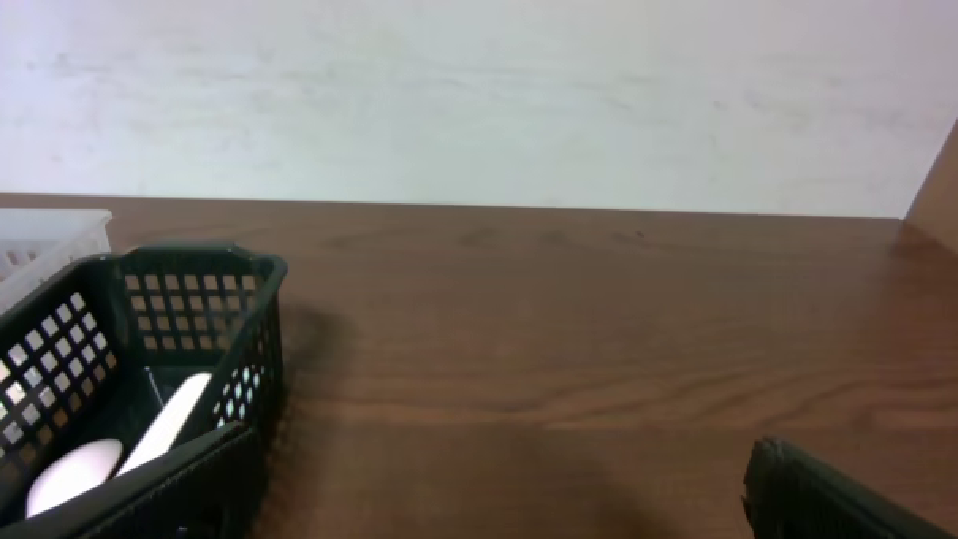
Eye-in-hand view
- what is distance of the white container at pixel (56, 229) to the camera
Measure in millimeters. Format: JSON
- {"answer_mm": 356}
- Report the distance the black container at pixel (151, 316) lies ahead of the fingertips along the gripper's heading. Measure in millimeters. Format: JSON
- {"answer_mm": 225}
- how much left or right till im lined up with the black container at pixel (151, 316)
Measure in millimeters. Format: JSON Positive means right.
- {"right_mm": -233}
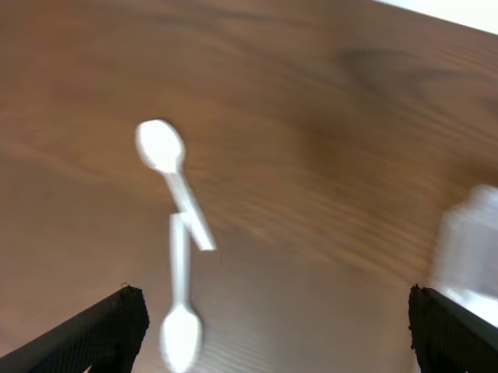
- what is distance of the white plastic spoon at pixel (160, 143) to the camera
Measure in millimeters. Format: JSON
- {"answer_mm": 412}
- how much left or right till im lined up with the white plastic spoon at pixel (160, 143)
Measure in millimeters. Format: JSON Count right as positive.
- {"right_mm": -140}
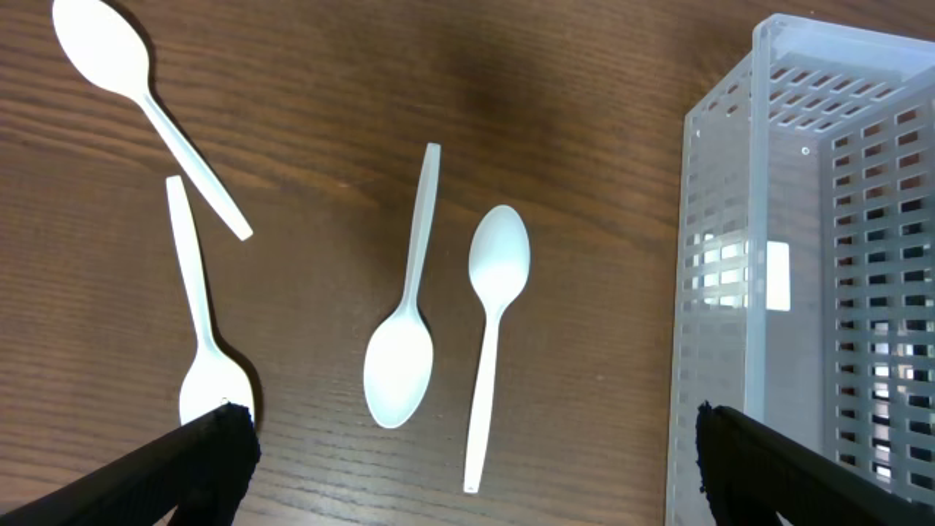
- what is distance of the white container at pixel (807, 221) to the camera
Measure in millimeters. Format: JSON
- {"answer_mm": 319}
- how much left or right till im lined up with the white container at pixel (807, 221)
Measure in millimeters. Format: JSON Use signs: + is right.
- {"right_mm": 228}
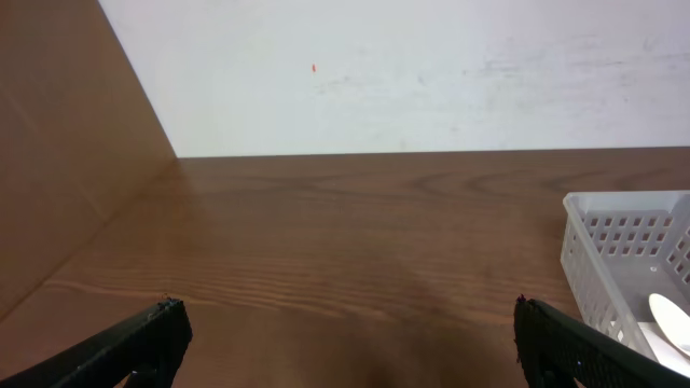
- what is distance of the white plastic spoon at pixel (672, 318) to the camera
Measure in millimeters. Format: JSON
- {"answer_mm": 325}
- how much left or right till im lined up with the white container at pixel (626, 243)
Measure in millimeters. Format: JSON Use signs: + is right.
- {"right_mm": 310}
